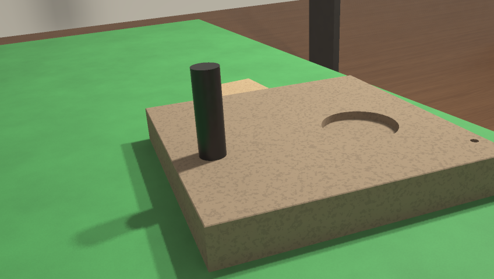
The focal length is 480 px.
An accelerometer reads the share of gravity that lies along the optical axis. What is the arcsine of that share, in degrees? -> 24°.
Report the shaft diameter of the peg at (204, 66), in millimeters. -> 18mm.
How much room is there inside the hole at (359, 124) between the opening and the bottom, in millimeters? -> 6mm.
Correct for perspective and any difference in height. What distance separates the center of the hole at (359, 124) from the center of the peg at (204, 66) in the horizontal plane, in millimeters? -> 107mm.
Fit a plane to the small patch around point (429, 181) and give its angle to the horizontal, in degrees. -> 90°.
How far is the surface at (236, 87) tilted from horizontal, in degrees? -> 0°.
